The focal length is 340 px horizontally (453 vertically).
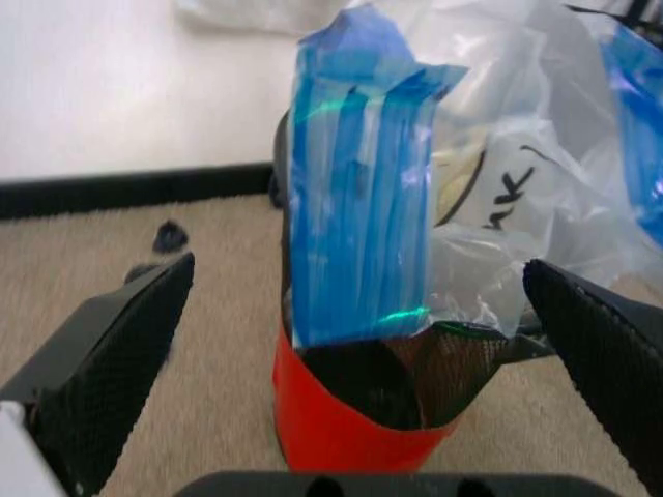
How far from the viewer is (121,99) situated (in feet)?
1.529

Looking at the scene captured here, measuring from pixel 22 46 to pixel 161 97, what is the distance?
152mm

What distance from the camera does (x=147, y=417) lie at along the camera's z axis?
0.368m

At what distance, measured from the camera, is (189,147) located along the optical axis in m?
0.541

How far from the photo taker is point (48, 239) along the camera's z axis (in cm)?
47.4

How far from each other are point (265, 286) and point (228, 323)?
2.97 inches

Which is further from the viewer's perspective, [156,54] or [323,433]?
[156,54]

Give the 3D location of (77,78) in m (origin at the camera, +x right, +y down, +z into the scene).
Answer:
(-0.331, -0.169, 0.433)

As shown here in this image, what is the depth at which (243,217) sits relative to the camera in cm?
59.0

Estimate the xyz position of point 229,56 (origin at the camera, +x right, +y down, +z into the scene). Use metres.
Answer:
(-0.149, -0.217, 0.496)

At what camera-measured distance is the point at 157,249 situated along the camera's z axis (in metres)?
0.508

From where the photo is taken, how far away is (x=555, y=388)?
0.508m

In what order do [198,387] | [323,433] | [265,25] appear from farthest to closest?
[265,25], [198,387], [323,433]

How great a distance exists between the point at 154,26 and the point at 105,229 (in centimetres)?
23.8

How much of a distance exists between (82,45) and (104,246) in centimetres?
20.5

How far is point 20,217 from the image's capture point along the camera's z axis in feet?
1.581

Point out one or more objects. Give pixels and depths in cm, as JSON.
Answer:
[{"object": "bin", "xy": [352, 425], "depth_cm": 25.5}]

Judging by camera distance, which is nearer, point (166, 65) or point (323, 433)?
point (323, 433)
